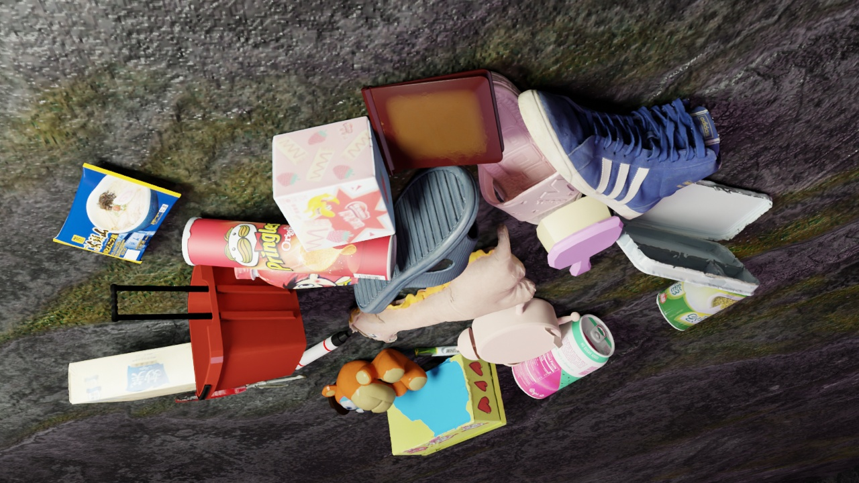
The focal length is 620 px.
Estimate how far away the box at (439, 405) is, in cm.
106.0
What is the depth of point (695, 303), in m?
0.88
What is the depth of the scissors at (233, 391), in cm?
93.1
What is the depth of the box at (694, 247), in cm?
75.4
